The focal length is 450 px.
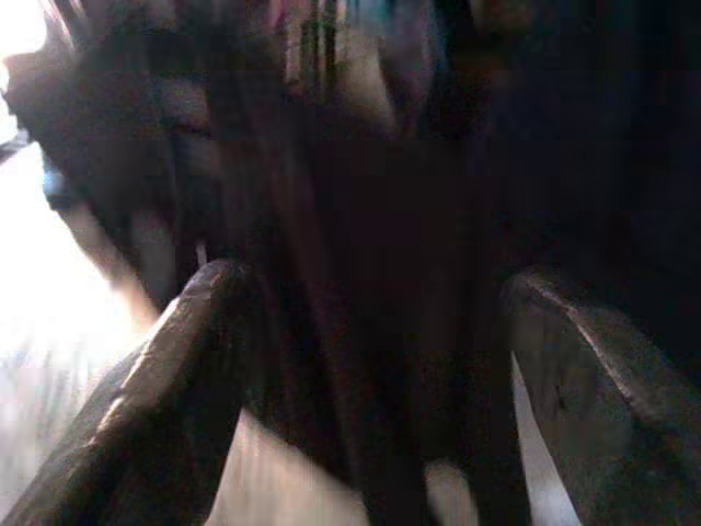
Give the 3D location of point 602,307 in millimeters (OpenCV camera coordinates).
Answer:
(42, 8, 74)

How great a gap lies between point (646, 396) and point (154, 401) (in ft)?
0.208

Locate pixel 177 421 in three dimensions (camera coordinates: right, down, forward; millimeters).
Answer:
(-24, 22, 61)

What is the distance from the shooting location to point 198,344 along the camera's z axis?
0.066 meters

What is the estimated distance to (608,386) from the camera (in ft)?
0.204

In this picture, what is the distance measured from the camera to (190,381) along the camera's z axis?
62mm

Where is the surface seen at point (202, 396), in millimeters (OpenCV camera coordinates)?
(-23, 20, 66)

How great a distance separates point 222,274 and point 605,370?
2.38 inches

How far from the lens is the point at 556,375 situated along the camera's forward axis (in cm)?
7.6

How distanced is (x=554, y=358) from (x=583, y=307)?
1.0cm

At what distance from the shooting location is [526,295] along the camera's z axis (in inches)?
3.34

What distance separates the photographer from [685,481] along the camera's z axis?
0.180 feet

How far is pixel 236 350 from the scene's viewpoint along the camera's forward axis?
70 millimetres

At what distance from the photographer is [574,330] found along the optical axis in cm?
7.2

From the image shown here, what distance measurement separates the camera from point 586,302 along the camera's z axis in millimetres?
75
